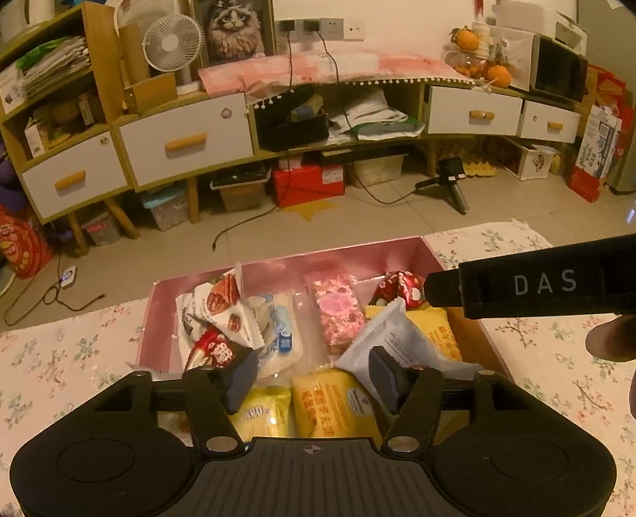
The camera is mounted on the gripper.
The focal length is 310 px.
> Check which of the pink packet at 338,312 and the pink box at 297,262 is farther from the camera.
the pink box
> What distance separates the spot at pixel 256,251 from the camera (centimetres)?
85.4 cm
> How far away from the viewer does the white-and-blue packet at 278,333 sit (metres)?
0.203 m
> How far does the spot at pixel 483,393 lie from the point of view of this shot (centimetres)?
7.4 cm
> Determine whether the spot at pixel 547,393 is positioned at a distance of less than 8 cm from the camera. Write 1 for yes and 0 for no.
0
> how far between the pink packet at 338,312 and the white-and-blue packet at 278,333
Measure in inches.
2.0 in
